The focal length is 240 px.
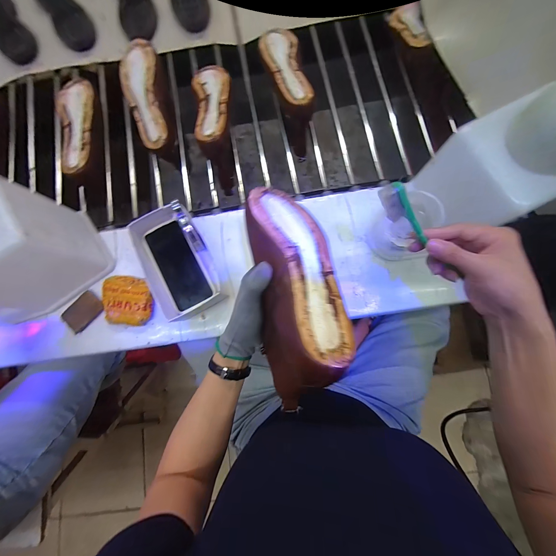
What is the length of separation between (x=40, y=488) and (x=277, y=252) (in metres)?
0.752

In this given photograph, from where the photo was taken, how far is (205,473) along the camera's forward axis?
0.285 metres

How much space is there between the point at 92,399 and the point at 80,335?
0.963 ft

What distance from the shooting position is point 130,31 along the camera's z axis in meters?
0.582

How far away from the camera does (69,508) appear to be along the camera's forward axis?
3.743ft

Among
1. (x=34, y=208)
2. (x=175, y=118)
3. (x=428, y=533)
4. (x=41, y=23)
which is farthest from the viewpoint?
(x=41, y=23)

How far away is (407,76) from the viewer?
20.66 inches

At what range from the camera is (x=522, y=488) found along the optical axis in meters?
0.266

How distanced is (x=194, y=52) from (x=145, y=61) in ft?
0.488

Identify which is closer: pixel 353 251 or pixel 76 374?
pixel 353 251

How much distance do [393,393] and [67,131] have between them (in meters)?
0.852

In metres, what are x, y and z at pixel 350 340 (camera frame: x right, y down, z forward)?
(0.065, 0.056, 0.218)

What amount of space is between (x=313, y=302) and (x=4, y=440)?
74.1 centimetres

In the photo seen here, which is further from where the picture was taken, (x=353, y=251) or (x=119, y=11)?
(x=119, y=11)

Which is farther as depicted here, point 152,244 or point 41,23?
point 41,23

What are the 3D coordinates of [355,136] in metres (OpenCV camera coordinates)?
(0.208, -0.380, 0.652)

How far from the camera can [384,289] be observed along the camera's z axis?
0.423 metres

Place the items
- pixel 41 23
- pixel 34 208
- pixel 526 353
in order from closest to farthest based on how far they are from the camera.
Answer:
pixel 526 353 → pixel 34 208 → pixel 41 23

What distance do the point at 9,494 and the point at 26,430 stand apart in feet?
0.370

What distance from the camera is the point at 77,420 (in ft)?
1.932

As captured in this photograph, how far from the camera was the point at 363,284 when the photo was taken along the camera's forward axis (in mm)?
430

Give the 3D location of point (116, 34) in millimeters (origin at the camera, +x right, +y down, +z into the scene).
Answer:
(-396, -598, 596)

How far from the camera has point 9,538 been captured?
0.528m
